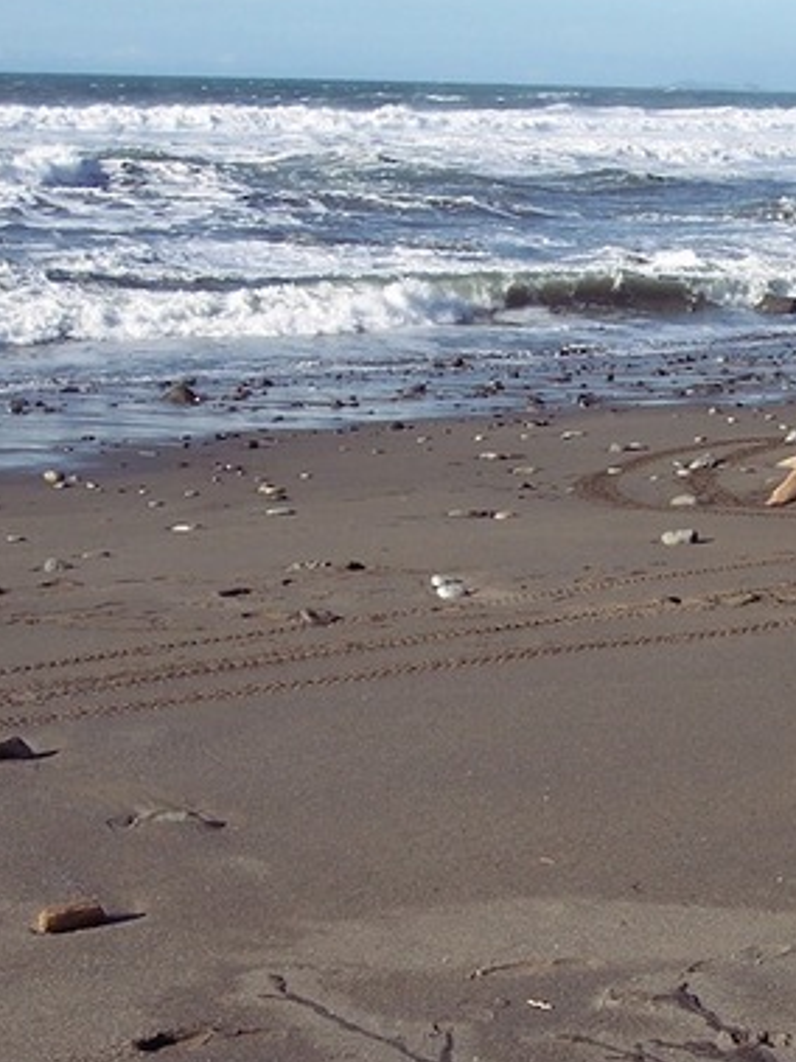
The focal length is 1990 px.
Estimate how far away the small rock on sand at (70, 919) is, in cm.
417.6
